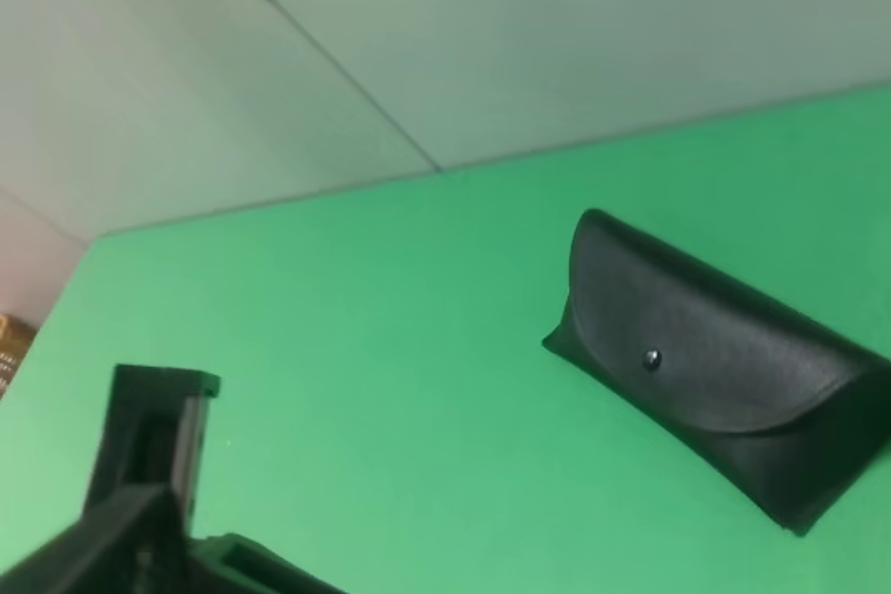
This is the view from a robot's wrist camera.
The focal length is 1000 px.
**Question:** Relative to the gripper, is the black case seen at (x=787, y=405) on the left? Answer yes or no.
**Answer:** no

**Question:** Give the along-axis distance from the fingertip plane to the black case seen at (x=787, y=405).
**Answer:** 22.4 centimetres

